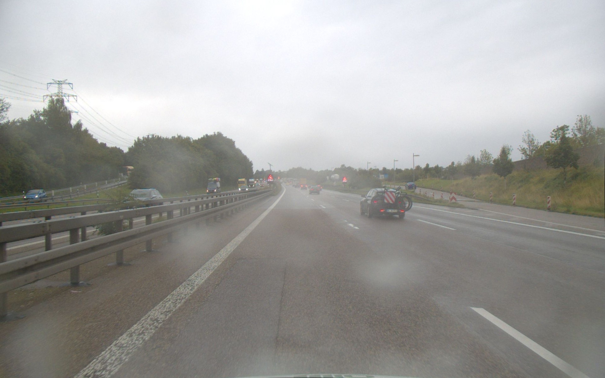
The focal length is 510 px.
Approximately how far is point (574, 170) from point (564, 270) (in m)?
49.3

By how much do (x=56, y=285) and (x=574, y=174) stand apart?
5295 cm

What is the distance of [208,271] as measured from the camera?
927cm

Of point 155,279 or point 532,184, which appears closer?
point 155,279

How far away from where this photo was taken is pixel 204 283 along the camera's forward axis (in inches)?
320

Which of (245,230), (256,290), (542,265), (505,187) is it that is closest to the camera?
(256,290)

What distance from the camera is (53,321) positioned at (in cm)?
588

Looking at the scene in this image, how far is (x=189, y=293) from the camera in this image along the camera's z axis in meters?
7.34

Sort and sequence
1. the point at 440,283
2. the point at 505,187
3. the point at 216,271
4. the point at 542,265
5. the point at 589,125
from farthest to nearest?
the point at 505,187
the point at 589,125
the point at 542,265
the point at 216,271
the point at 440,283

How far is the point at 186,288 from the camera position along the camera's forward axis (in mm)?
7722

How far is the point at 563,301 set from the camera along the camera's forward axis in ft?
22.7

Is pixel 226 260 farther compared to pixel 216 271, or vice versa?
pixel 226 260

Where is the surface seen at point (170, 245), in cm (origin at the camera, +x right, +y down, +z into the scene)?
(-357, 148, 1321)

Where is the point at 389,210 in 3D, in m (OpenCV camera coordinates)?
(3.72, 1.08, 23.06)

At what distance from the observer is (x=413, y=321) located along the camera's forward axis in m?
5.86

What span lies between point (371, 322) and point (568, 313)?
101 inches

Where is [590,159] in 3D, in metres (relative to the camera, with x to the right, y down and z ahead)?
(28.57, -2.58, 51.30)

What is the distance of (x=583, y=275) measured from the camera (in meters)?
9.08

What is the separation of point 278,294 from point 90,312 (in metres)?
2.48

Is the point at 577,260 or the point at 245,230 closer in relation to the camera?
the point at 577,260

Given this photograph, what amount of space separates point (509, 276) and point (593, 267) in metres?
2.36

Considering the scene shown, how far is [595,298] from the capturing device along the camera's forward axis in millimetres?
7135

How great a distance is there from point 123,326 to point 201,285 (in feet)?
7.60
